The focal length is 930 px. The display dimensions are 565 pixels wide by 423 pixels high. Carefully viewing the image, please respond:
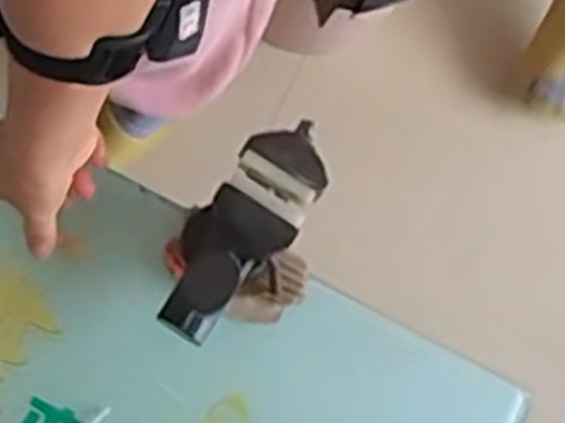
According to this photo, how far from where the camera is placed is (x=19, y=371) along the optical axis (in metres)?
0.645

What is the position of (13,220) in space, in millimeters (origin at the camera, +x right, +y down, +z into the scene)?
(-196, 7, 662)

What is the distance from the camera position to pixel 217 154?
1.202 metres

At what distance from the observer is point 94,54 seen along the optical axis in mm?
427

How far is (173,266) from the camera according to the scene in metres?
0.683

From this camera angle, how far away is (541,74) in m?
1.233

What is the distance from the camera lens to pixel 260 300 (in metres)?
0.681

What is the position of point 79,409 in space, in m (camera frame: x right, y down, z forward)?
(-0.142, 0.140, 0.647)

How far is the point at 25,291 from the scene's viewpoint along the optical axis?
655 millimetres

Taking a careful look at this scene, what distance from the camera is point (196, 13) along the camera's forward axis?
0.469 meters

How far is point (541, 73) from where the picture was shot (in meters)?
1.232

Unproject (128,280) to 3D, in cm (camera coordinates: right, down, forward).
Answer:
(-11.1, 5.1, 67.4)

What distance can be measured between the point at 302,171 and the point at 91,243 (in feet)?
0.537
